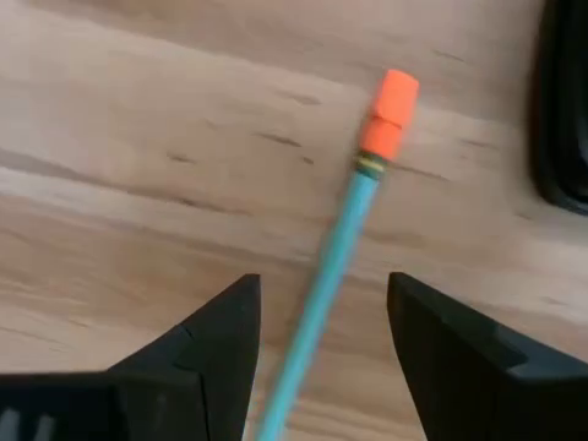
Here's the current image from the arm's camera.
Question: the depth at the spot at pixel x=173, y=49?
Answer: ~0.116 m

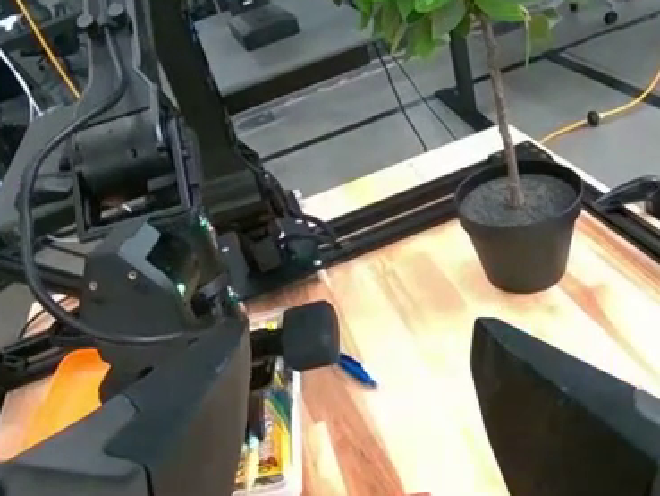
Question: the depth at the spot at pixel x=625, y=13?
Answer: ~3.423 m

